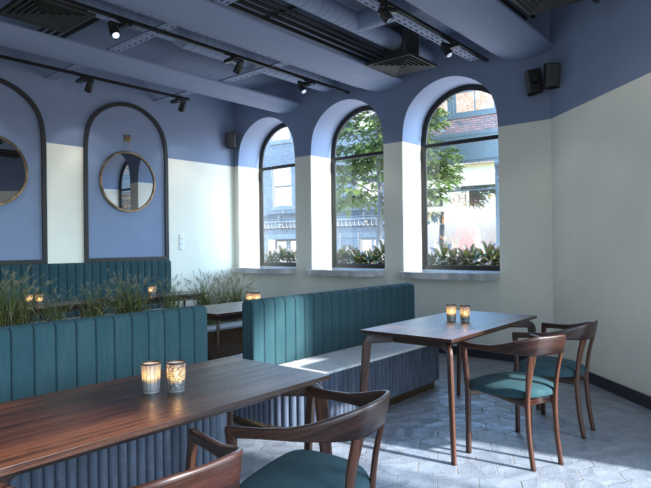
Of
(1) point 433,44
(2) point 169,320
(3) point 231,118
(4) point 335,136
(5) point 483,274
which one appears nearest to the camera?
(2) point 169,320

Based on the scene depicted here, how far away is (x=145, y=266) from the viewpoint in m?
8.08

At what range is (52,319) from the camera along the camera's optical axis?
507 centimetres

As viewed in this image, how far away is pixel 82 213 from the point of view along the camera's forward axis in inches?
293

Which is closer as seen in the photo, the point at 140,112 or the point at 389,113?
the point at 389,113

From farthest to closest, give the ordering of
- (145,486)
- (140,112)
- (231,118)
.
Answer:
(231,118) > (140,112) > (145,486)

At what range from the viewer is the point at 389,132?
744cm

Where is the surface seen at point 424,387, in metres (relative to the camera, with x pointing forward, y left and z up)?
(5.12, -0.90, -1.31)

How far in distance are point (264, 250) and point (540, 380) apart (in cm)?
668

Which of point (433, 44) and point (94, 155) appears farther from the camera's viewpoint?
point (94, 155)

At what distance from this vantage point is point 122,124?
25.9ft

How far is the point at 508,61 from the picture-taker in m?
6.39

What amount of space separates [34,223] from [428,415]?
5349 mm

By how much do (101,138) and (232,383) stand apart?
6.23 m

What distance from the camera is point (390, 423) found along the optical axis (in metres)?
4.22

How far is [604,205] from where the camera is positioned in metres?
5.12

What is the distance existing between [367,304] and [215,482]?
3.70 metres

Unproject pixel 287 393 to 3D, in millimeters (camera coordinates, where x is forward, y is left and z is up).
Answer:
(2515, 169, -665)

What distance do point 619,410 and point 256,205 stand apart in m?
6.60

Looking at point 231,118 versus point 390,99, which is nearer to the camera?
point 390,99

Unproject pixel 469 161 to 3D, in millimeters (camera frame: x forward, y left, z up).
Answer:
(7243, -1850, 1066)

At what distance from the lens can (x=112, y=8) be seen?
547 centimetres

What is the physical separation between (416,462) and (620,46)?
3.88m
